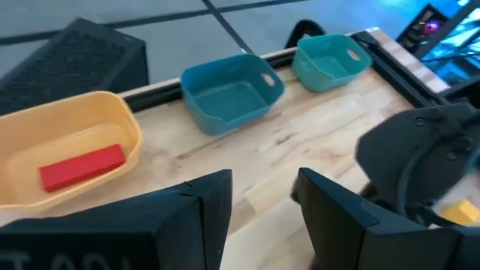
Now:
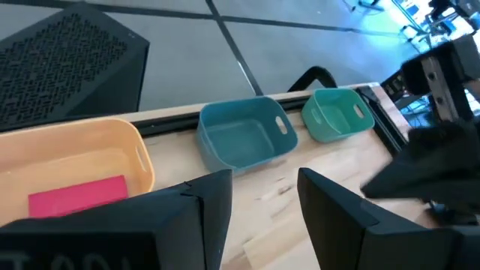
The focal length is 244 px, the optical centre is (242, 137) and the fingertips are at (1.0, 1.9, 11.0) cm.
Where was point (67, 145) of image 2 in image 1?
[66, 123]
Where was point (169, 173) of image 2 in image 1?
[163, 139]
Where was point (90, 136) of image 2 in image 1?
[83, 112]
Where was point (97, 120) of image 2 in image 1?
[86, 95]
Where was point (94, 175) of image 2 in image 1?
[94, 146]
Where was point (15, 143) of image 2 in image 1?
[18, 123]
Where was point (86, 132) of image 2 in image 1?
[79, 108]
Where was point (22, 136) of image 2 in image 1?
[21, 116]
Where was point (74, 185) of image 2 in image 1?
[77, 156]
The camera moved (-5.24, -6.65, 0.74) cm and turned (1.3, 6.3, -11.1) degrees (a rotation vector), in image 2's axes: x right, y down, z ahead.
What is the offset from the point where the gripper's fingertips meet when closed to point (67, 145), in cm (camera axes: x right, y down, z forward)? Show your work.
Match in image 1: (66, 123)
Lens distortion: small
Corrected for the turn = (66, 123) rotated by (-1.3, -6.3, 11.1) degrees = (28, 88)
Parallax in y = 88 - 145 = -57 px
Pixels from centre = 88 - 137 = -49 px
Depth = (focal length × move down - pixels from centre × move ahead) / parallax = (244 × (-6.65) - (-49) × 0.74) / (-57) = (-1622.6 - (-36.26)) / (-57) = -1586.34 / (-57) = 27.8 cm
Right of the camera ≈ -20.2 cm
Down from the camera ≈ 0.9 cm
From the fingertips = (right, down, depth) - fingertips = (-20.2, 0.9, 27.8) - (1.0, 1.9, 11.0) = (-21.2, -1.0, 16.8) cm
Between the fingers? no
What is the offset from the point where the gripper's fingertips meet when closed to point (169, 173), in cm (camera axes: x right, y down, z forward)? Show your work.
Match in image 1: (163, 139)
Lens distortion: small
Corrected for the turn = (163, 139) rotated by (-1.3, -6.3, 11.1) degrees = (133, 126)
Parallax in y = 126 - 173 = -47 px
Pixels from centre = 126 - 137 = -11 px
Depth = (focal length × move down - pixels from centre × move ahead) / parallax = (244 × (-6.65) - (-11) × 0.74) / (-47) = (-1622.6 - (-8.14)) / (-47) = -1614.46 / (-47) = 34.4 cm
Right of the camera = (x - centre x) × depth / focal length = (169 - 242) × 34.4 / 244 = -10.3 cm
Down from the camera = (y - centre y) × depth / focal length = (173 - 137) × 34.4 / 244 = 5.1 cm
From the fingertips = (right, down, depth) - fingertips = (-10.3, 5.1, 34.4) - (1.0, 1.9, 11.0) = (-11.3, 3.2, 23.4) cm
Between the fingers? no
